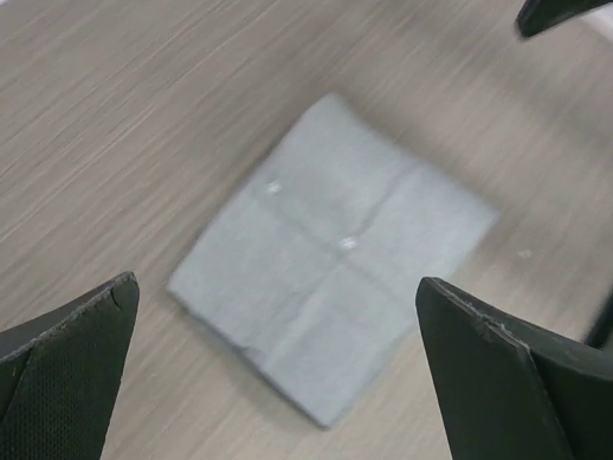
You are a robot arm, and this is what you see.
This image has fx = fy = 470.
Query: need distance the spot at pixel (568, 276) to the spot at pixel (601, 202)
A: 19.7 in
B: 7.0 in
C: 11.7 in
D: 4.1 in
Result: D
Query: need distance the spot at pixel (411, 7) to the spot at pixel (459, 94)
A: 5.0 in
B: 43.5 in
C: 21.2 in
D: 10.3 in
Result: A
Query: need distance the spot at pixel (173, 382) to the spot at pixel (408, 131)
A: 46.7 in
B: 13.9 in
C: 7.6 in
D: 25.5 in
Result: B
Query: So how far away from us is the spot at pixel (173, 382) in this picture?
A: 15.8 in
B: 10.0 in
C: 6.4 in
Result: A
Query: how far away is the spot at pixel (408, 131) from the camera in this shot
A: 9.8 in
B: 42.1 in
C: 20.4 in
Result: C
